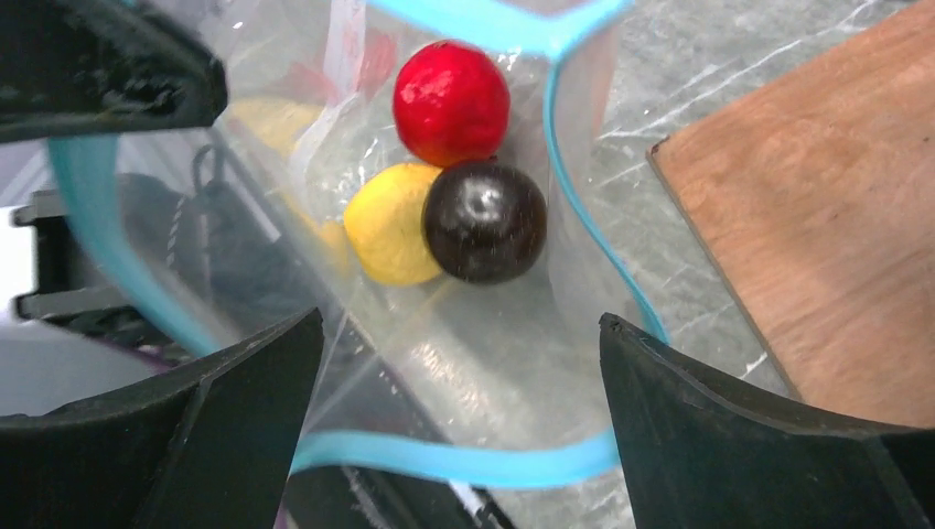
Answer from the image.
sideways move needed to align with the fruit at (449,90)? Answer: That's 0.4 inches to the left.
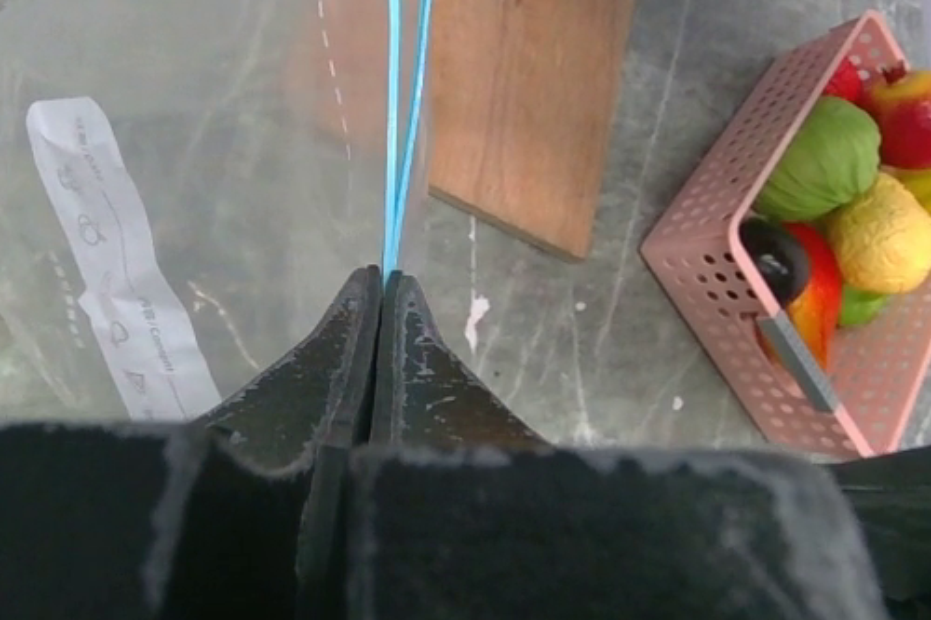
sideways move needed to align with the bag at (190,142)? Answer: That's 4.3 inches to the left.
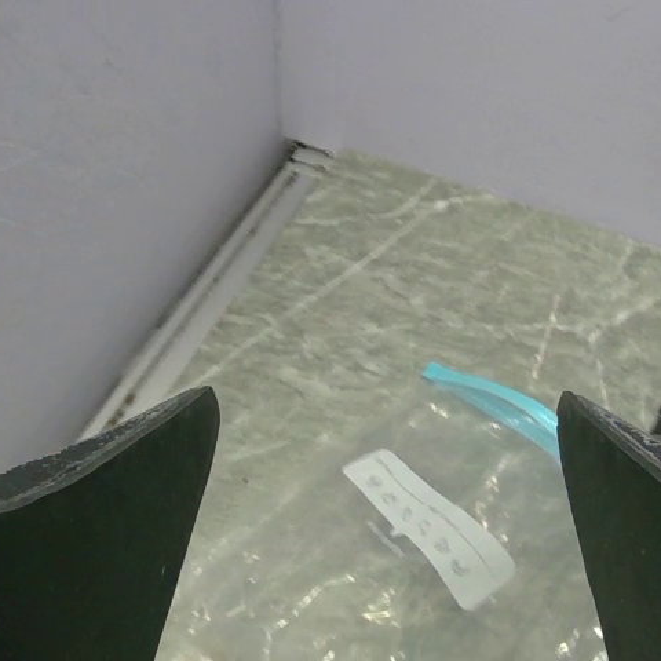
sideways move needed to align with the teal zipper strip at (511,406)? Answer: That's 3.5 inches to the right.
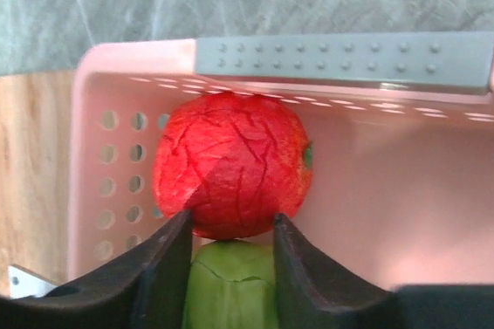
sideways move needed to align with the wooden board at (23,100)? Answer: That's 7.1 inches to the left.
